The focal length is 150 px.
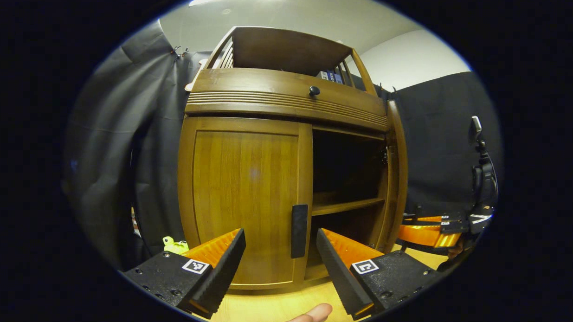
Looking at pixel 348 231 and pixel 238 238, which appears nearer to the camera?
pixel 238 238

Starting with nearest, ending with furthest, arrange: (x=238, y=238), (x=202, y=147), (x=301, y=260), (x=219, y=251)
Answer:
1. (x=219, y=251)
2. (x=238, y=238)
3. (x=202, y=147)
4. (x=301, y=260)

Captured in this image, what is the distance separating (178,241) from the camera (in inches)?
19.53

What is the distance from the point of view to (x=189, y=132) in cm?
23.2

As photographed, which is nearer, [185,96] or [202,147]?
[202,147]

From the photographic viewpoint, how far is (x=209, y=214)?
236 millimetres

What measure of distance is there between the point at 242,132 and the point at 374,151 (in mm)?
404

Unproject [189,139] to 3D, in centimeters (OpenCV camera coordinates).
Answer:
(-18.1, -4.7, 23.1)

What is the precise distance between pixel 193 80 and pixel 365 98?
845 millimetres

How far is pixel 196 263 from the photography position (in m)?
0.06

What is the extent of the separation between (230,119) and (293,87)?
0.540 feet

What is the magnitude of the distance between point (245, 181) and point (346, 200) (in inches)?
13.51

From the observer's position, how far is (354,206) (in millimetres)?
351

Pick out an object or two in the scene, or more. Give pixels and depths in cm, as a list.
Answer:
- shoe cabinet [282,99]: 29.0 cm

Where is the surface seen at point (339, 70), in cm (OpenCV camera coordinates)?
(27.7, -52.5, 59.1)

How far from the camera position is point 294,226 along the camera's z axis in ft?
0.82

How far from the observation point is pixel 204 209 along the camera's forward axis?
234 millimetres

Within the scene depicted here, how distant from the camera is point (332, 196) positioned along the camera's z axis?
51.7cm
